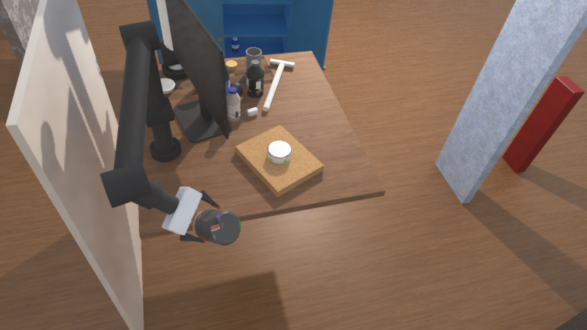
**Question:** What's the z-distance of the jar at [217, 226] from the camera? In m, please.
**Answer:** 0.98 m.

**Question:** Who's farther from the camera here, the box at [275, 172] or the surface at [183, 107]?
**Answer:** The surface at [183, 107].

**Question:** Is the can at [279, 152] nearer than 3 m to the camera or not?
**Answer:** Yes.

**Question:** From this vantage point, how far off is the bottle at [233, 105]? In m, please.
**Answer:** 1.53 m.

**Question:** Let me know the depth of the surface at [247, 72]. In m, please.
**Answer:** 1.63 m.

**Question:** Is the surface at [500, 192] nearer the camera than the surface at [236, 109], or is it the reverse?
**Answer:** The surface at [236, 109].

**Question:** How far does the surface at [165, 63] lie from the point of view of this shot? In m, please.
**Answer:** 1.68 m.

